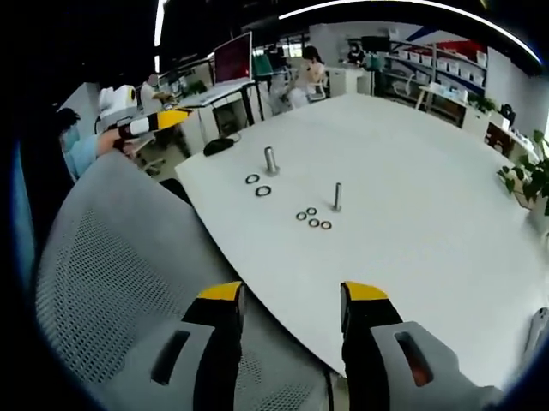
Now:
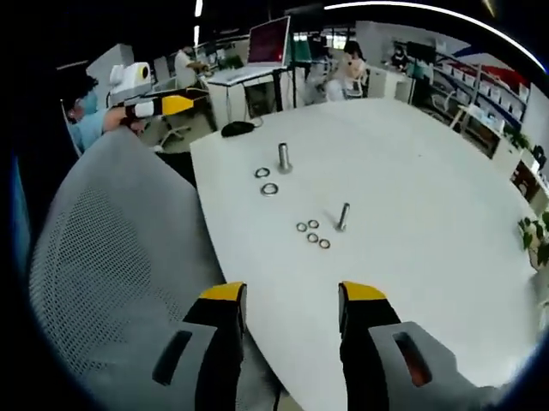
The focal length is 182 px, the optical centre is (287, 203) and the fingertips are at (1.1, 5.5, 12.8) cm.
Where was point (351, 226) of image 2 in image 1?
[345, 206]
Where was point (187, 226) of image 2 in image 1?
[192, 239]
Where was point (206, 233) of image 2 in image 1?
[211, 243]
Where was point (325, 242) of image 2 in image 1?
[326, 223]
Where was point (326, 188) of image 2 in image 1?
[315, 180]
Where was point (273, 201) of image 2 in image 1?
[268, 201]
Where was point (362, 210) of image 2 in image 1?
[352, 191]
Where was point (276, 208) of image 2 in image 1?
[272, 206]
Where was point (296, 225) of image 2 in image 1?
[296, 215]
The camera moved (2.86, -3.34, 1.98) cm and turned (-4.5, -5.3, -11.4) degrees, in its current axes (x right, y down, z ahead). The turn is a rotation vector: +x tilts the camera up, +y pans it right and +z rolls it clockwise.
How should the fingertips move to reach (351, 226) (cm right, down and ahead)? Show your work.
In image 1: (345, 206)
Lens distortion: small
Corrected for the turn = (345, 206) rotated by (4.5, 5.3, 11.4) degrees = (364, 205)
Shift in y = 205 - 226 = -21 px
Pixels from centre = 205 - 203 = 2 px
Depth = (focal length * move down - pixels from centre * move ahead) / shift = (182 * (-3.34) - 2 * 1.98) / (-21) = (-607.88 - 3.96) / (-21) = -611.84 / (-21) = 29.1 cm
Right of the camera ≈ 10.8 cm
Down from the camera ≈ 3.8 cm
Offset = (right, down, depth) - fingertips = (10.8, 3.8, 29.1) - (1.1, 5.5, 12.8) = (9.7, -1.7, 16.3) cm
Is that point where the fingertips would close? no
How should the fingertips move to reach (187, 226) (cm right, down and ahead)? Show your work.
In image 1: (192, 239)
Lens distortion: significant, but it mostly cancels in the depth
Corrected for the turn = (192, 239) rotated by (4.5, 5.3, 11.4) degrees = (210, 206)
Shift in x = 210 - 187 = 23 px
Pixels from centre = 210 - 287 = -77 px
Depth = (focal length * move right - pixels from centre * move ahead) / shift = (182 * 2.86 - (-77) * 1.98) / 23 = (520.52 - (-152.46)) / 23 = 672.98 / 23 = 29.3 cm
Right of the camera ≈ -18.2 cm
Down from the camera ≈ 4.1 cm
Offset = (right, down, depth) - fingertips = (-18.2, 4.1, 29.3) - (1.1, 5.5, 12.8) = (-19.3, -1.4, 16.5) cm
Is that point where the fingertips would close? no
